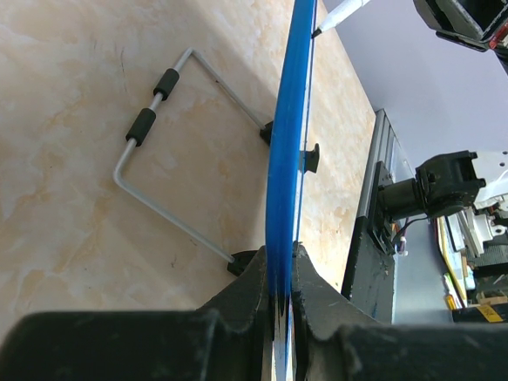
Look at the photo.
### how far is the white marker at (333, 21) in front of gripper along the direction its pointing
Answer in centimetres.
The white marker at (333, 21): 13.6 cm.

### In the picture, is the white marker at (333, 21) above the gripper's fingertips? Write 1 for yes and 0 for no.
1.

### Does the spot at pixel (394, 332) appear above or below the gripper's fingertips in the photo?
The spot at pixel (394, 332) appears below the gripper's fingertips in the photo.

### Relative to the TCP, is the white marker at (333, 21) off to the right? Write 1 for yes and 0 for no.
1

